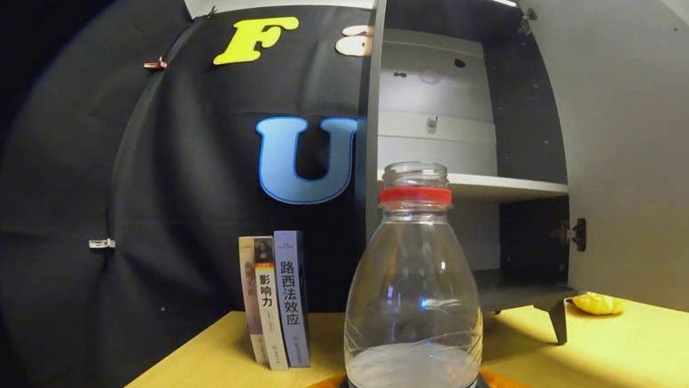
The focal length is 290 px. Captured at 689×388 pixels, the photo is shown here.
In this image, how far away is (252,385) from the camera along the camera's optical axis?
325 mm

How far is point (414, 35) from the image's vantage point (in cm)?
74.5

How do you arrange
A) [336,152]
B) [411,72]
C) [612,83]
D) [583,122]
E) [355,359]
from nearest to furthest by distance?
1. [355,359]
2. [612,83]
3. [583,122]
4. [411,72]
5. [336,152]

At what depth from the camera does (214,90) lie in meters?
0.83

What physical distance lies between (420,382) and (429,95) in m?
0.76

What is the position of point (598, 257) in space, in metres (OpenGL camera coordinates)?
(0.380, -0.095, -0.290)

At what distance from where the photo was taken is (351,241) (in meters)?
0.79

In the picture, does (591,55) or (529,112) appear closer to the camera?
(591,55)

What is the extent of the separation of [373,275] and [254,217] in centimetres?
72.4

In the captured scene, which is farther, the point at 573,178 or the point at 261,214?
the point at 261,214

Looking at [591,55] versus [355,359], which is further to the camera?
[591,55]

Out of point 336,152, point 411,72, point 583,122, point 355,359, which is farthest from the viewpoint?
point 336,152

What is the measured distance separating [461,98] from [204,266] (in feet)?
2.95

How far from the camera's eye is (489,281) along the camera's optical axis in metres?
0.47

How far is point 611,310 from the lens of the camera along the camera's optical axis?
391mm

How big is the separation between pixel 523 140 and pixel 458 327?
0.62 metres

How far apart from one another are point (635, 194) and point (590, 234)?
0.381 ft

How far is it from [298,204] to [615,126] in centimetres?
76.0

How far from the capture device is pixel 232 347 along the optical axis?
1.524 feet

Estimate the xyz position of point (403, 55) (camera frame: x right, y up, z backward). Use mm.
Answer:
(139, 463, -725)

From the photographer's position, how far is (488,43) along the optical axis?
70.9cm

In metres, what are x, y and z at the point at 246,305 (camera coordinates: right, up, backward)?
(-0.171, -0.197, -0.418)

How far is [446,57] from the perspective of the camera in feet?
2.41
